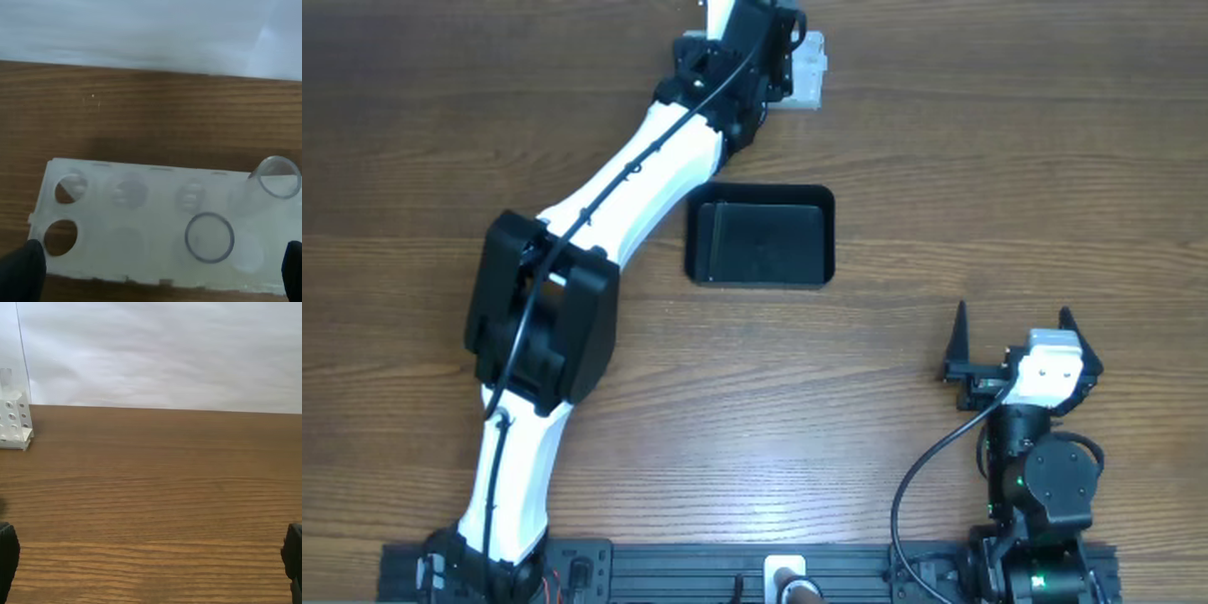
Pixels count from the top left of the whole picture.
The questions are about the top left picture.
* **depth reading for the rack seen at <151, 224>:** 14.0 cm
* **depth reading for the spot at <229, 57>:** 27.6 cm
* **depth reading for the spot at <177, 199>:** 14.5 cm
* **depth reading for the spot at <235, 196>:** 14.5 cm
* **depth reading for the spot at <245, 75>:** 29.5 cm
* **depth reading for the spot at <30, 75>:** 30.3 cm
* **estimated depth of the spot at <180, 181>:** 14.8 cm
* **distance camera to the spot at <213, 246>:** 13.6 cm
